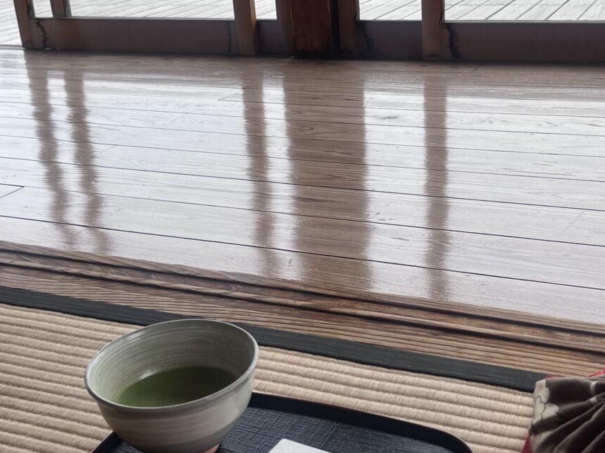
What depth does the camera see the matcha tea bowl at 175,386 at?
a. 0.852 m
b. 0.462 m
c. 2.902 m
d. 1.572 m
a
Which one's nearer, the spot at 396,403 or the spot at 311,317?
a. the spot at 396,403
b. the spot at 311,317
a
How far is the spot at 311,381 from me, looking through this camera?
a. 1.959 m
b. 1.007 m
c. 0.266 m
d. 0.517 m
b
